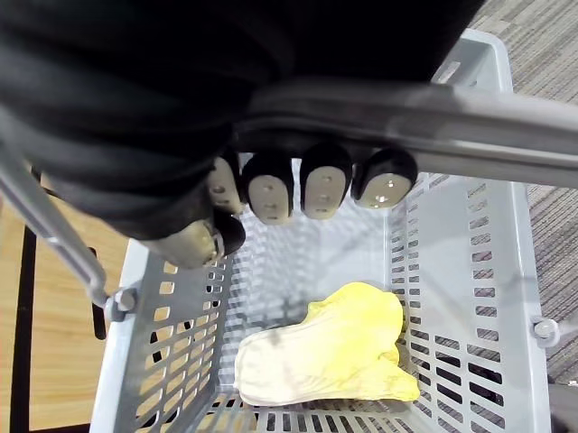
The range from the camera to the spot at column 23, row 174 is 7.3 centimeters.
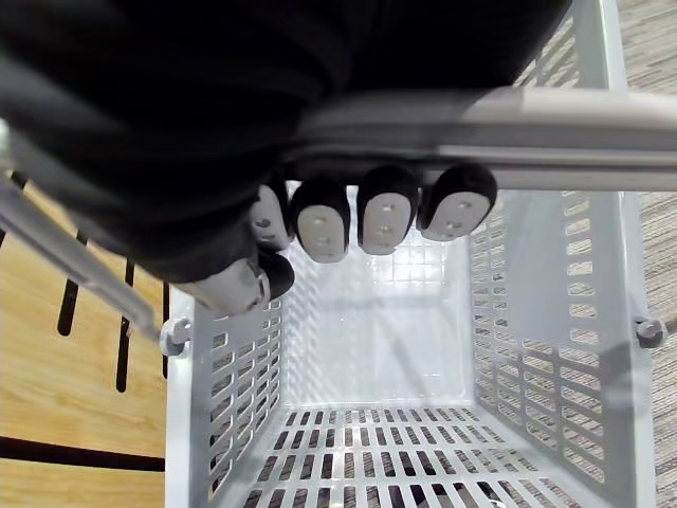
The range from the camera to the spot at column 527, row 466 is 22.8 centimeters.
